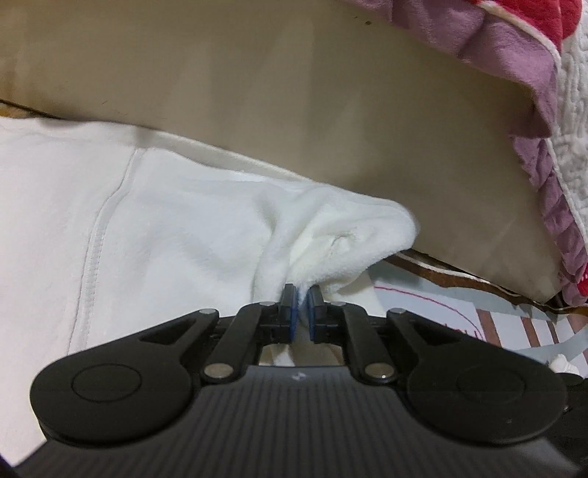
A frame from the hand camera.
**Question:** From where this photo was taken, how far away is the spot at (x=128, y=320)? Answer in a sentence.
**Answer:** The z-distance from the camera to the spot at (x=128, y=320) is 12.7 centimeters.

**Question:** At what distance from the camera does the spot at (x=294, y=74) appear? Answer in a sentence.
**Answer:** Relative to the camera, the spot at (x=294, y=74) sits at a depth of 19.2 centimeters.

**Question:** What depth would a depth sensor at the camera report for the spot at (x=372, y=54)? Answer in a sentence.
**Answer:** From the viewpoint of this photo, the spot at (x=372, y=54) is 17.5 centimeters away.

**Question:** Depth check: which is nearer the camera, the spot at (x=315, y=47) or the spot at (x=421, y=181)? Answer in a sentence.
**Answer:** In the depth comparison of the spot at (x=315, y=47) and the spot at (x=421, y=181), the closer one is the spot at (x=315, y=47).

